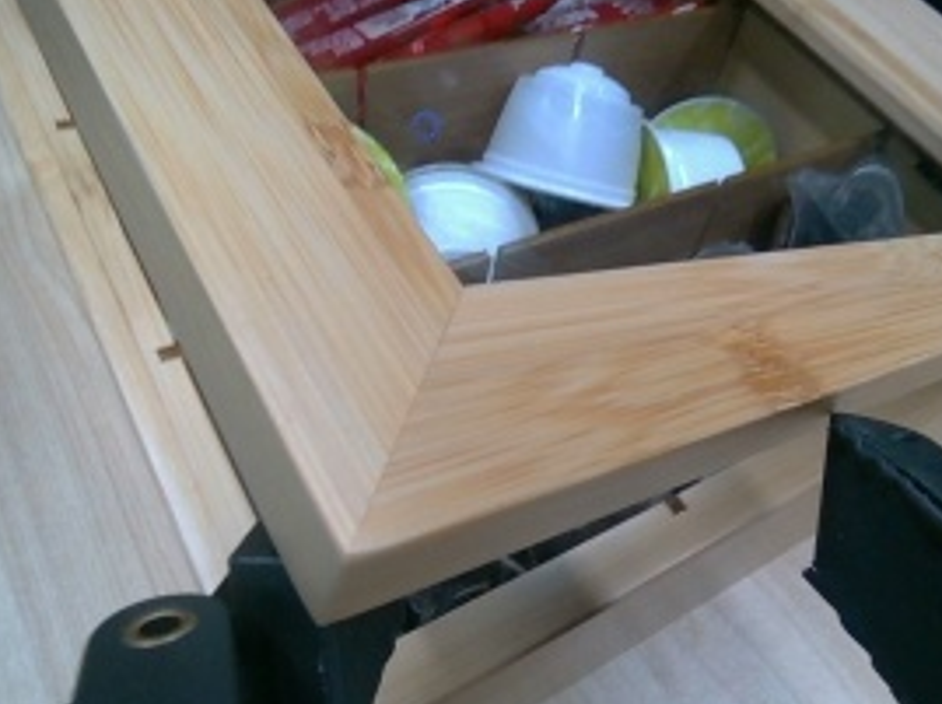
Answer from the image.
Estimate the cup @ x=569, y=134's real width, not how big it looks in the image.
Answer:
38 mm
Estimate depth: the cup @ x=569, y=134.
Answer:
205 mm
